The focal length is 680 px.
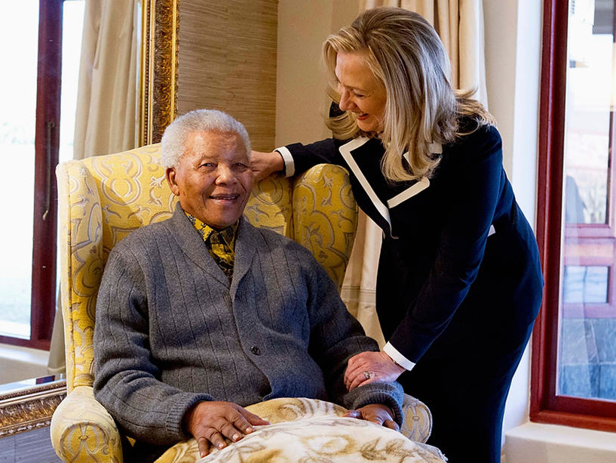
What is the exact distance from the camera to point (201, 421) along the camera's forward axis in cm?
134

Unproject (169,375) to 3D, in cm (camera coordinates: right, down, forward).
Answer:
(-32, 33, 154)

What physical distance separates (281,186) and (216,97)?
3.33ft

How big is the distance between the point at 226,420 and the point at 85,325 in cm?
54

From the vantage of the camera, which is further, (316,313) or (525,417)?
(525,417)

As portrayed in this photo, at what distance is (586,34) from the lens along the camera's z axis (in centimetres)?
270

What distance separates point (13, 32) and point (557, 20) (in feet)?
6.60

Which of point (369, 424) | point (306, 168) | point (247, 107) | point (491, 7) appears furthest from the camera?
point (247, 107)

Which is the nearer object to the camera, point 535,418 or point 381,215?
point 381,215

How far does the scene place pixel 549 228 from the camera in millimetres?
2750

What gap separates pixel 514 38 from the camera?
2523 millimetres

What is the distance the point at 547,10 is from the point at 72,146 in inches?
73.5

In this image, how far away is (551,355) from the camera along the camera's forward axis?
9.14ft

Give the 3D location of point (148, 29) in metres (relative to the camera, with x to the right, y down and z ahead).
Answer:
(-0.60, -0.75, 2.54)

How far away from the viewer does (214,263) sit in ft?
5.41

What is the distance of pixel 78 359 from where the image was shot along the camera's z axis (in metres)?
1.65

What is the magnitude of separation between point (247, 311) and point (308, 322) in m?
0.19

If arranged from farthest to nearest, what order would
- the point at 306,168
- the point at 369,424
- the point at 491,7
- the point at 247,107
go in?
the point at 247,107, the point at 491,7, the point at 306,168, the point at 369,424

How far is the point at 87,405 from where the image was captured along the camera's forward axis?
143cm

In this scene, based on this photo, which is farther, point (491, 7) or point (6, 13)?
point (491, 7)

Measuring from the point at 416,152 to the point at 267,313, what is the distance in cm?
53

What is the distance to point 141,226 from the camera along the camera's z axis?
1.82 meters

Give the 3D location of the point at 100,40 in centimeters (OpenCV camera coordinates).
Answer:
(-71, -65, 233)
